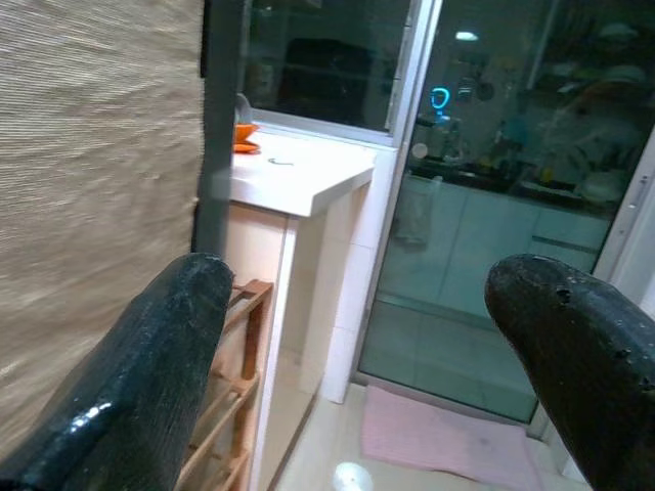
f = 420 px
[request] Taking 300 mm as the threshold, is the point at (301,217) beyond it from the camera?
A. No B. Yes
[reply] B. Yes
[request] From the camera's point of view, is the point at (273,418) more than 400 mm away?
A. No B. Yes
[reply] B. Yes
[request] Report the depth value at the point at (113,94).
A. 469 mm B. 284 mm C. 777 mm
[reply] B. 284 mm
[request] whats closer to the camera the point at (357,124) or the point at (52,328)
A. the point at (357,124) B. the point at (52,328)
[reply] B. the point at (52,328)
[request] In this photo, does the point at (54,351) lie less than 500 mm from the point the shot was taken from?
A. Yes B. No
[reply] A. Yes
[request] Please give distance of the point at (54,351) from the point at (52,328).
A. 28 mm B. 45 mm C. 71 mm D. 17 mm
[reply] D. 17 mm
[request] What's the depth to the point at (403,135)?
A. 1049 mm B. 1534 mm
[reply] A. 1049 mm
